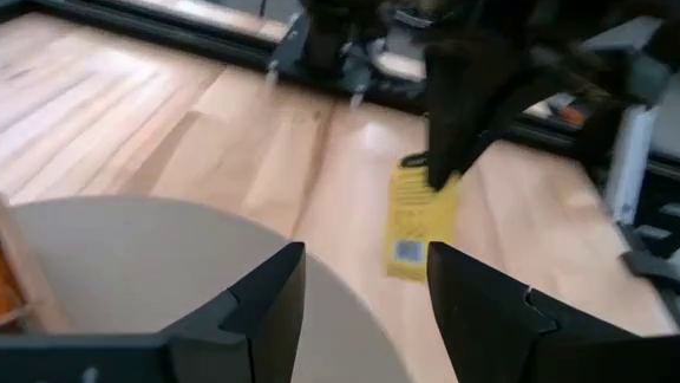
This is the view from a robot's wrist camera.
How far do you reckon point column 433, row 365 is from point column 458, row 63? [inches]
7.3 inches
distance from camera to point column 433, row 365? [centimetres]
24.7 centimetres
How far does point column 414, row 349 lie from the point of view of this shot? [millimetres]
253 millimetres
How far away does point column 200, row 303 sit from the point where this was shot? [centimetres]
23.9 centimetres
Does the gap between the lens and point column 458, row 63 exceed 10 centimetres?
yes
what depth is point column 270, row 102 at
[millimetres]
439 millimetres
